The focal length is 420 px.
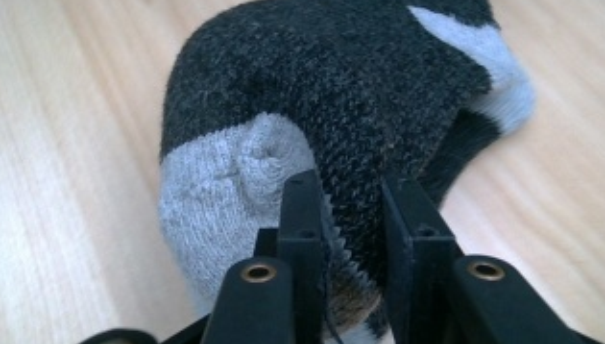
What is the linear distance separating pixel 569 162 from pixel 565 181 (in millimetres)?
14

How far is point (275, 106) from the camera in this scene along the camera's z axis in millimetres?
118

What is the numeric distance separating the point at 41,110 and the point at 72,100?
0.013 m

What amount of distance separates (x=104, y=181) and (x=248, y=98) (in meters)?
0.093

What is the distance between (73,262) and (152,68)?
101 millimetres

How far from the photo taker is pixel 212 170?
113 millimetres

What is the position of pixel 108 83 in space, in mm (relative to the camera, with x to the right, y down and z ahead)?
(-93, -43, 203)

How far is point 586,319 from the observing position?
174 millimetres

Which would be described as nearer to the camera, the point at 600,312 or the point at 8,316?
the point at 8,316

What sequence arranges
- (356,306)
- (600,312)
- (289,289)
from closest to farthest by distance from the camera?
(289,289) → (356,306) → (600,312)

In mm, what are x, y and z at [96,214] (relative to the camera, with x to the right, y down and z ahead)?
(-83, 17, 171)

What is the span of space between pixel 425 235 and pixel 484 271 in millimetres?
12

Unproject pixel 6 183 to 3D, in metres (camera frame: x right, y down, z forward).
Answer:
(-0.121, 0.005, 0.173)

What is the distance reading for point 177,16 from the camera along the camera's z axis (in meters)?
0.231

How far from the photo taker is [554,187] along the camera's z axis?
0.207 metres

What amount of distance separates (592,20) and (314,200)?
0.979 ft

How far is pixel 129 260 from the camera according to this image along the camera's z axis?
6.45 inches

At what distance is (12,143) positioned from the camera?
182mm

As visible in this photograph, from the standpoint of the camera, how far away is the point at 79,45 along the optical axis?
8.39 inches

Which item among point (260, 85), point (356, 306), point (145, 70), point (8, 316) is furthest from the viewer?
point (145, 70)

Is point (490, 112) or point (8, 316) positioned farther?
point (490, 112)

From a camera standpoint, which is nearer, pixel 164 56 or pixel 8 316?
pixel 8 316

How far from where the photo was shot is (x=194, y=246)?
0.107 meters
